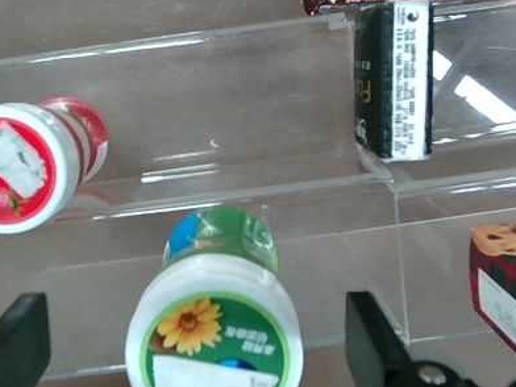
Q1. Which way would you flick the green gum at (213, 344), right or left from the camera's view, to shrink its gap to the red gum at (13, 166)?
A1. Left.

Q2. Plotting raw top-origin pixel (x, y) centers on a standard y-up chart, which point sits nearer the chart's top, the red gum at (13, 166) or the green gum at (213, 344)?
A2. The green gum.

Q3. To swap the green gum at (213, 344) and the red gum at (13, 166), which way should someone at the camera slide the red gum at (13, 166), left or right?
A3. Right.

